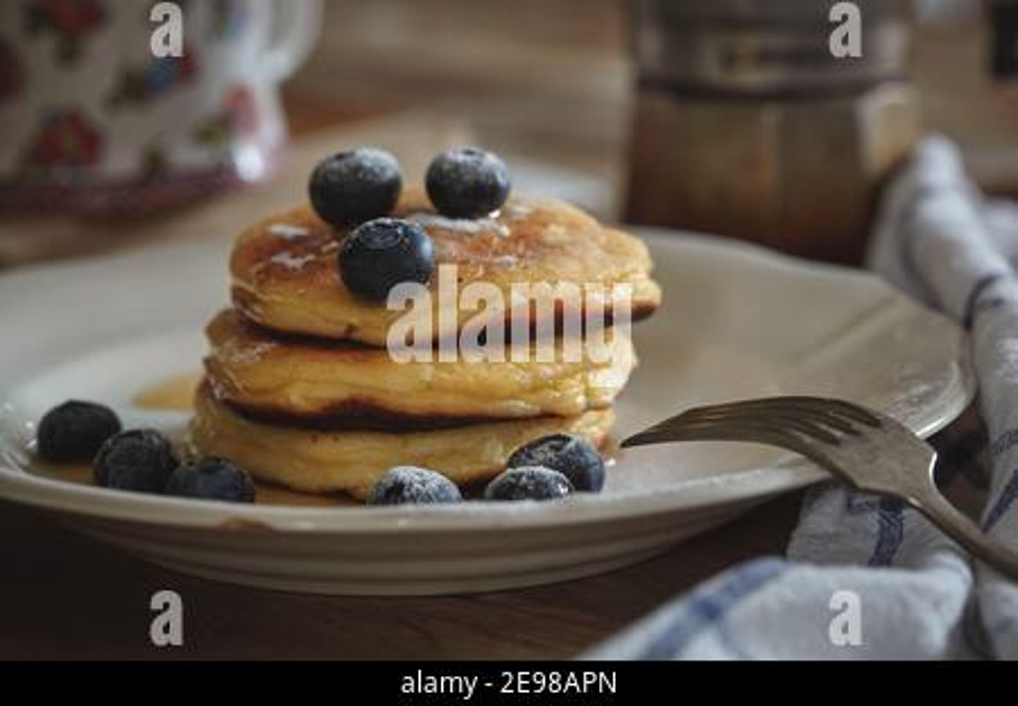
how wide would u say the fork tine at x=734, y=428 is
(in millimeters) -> 4 mm, roughly.
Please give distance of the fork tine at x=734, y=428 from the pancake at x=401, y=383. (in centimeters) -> roughly 6.4 cm
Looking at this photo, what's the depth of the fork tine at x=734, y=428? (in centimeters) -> Estimated at 46.6 cm.
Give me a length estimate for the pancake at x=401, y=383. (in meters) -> Estimated 0.081 m.
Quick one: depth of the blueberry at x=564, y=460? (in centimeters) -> Close to 45.9 cm.
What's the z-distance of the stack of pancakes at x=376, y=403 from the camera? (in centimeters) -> The stack of pancakes at x=376, y=403 sits about 47.2 cm away.
